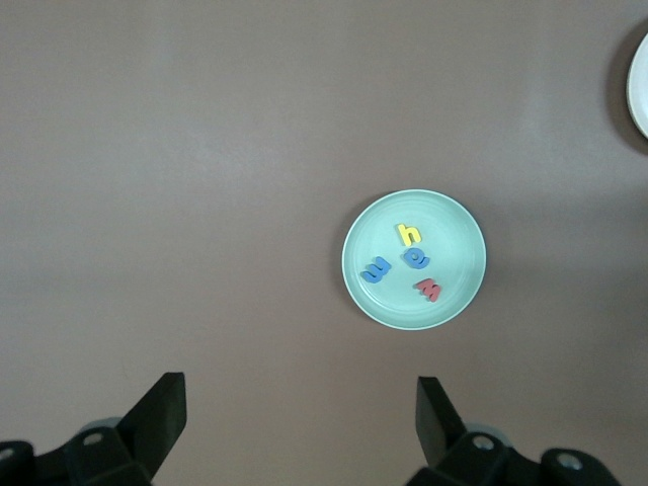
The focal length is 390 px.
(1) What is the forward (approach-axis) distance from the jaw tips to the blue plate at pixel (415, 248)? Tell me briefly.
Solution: I'd say 0.398 meters.
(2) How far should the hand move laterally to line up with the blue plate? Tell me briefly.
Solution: Roughly 0.135 meters right for the blue plate.
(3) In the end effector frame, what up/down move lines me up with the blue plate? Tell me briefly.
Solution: Just 0.026 meters up.
